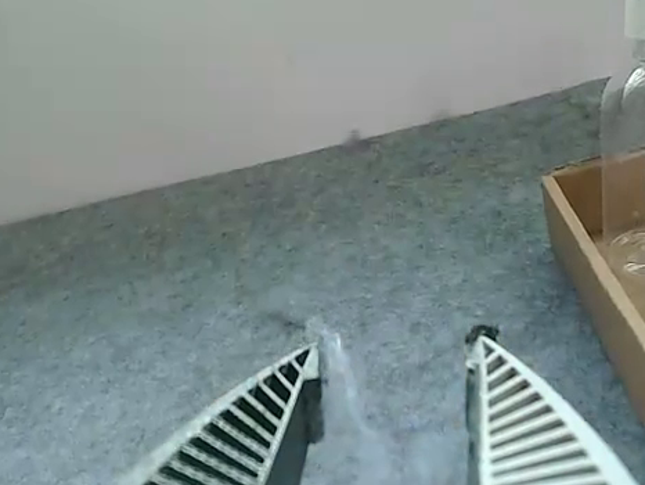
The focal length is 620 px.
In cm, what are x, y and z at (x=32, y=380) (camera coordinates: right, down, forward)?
(-16.0, 7.6, 34.7)

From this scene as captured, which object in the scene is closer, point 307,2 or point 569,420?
point 569,420

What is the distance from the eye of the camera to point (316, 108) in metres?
0.458

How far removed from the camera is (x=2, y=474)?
297mm

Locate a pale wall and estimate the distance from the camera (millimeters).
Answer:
(244, 58), 439 millimeters

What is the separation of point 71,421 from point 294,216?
0.177 metres

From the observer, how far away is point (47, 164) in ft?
1.619

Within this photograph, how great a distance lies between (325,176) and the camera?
0.437 m

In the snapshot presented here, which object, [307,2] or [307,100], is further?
[307,100]

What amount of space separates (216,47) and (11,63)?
0.472ft

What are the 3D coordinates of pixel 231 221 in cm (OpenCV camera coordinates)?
(-6.1, -1.4, 42.3)

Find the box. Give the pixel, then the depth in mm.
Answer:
(618,336), 228 mm

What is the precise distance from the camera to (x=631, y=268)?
28.3cm

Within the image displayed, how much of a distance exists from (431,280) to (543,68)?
0.205 m

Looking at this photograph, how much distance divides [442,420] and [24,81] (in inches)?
14.94

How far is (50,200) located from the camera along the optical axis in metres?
0.513

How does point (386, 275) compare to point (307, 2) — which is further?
point (307, 2)

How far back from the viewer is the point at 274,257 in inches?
14.79

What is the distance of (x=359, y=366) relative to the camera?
0.939 ft
